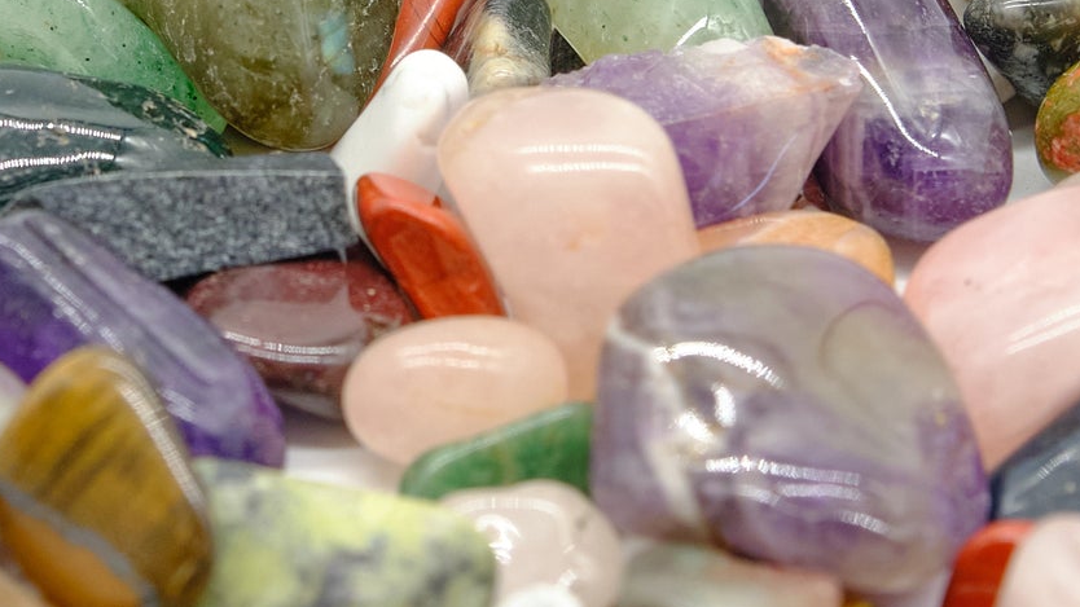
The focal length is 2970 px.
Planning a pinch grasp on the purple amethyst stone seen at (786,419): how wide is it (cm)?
2.1 centimetres
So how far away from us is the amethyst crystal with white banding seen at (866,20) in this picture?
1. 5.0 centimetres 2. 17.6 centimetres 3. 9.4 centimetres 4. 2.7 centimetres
2.
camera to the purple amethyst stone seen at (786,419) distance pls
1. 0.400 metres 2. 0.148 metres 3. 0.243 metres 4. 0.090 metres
2.
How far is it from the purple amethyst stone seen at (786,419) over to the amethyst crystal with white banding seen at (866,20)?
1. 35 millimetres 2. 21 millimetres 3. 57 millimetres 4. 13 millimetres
1.
